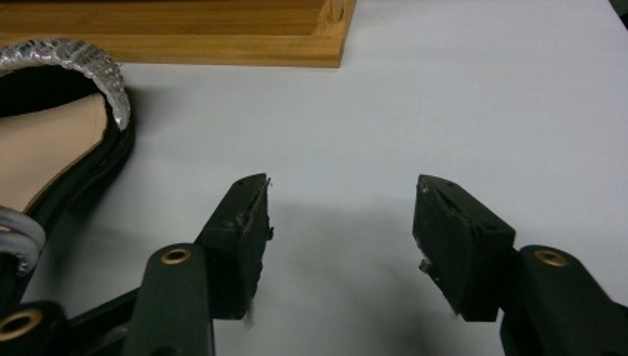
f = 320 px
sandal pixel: (x=59, y=140)
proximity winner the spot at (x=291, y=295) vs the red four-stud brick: Red four-stud brick not found.
